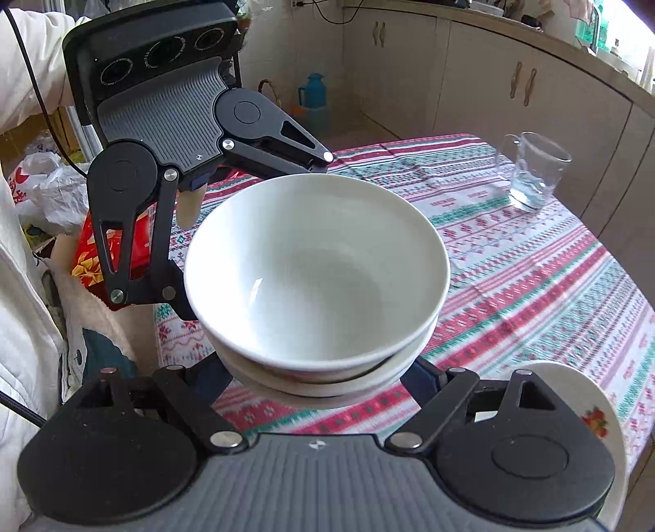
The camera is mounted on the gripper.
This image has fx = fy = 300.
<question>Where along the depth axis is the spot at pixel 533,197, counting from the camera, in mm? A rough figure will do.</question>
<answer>341 mm</answer>
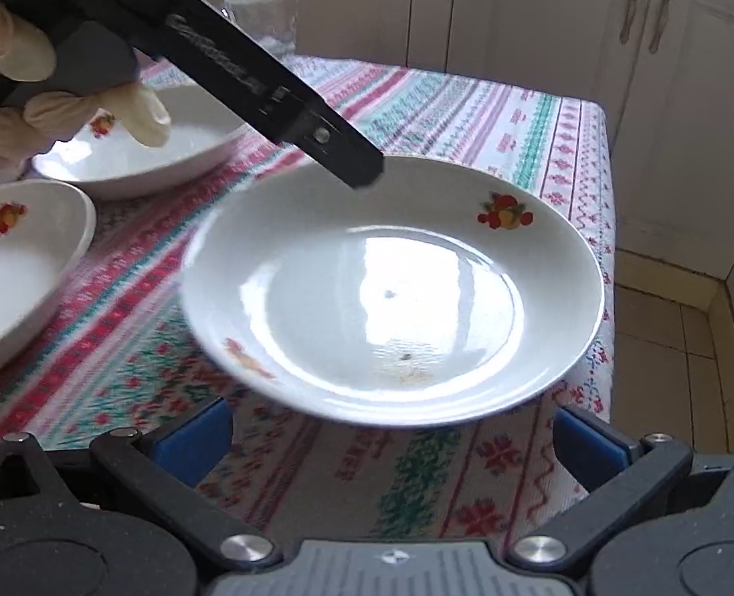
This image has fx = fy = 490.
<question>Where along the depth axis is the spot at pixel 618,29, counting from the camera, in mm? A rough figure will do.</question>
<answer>768 mm</answer>
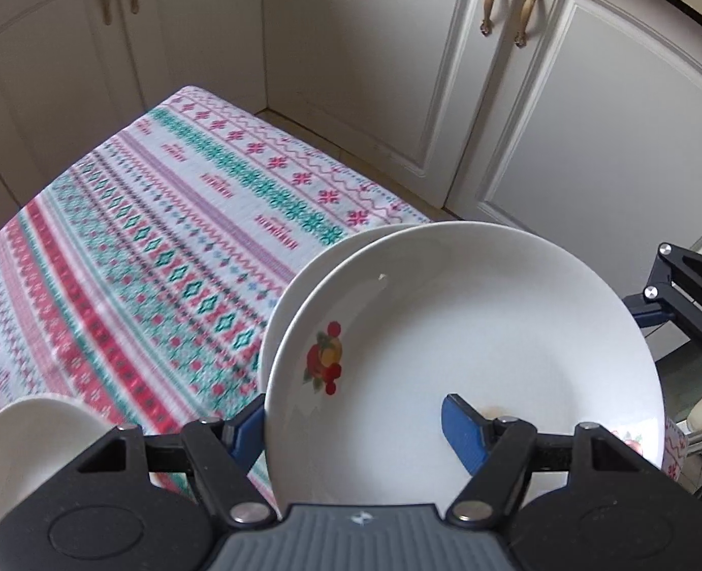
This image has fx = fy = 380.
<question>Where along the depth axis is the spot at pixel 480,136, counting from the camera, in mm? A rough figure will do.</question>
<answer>701 mm</answer>
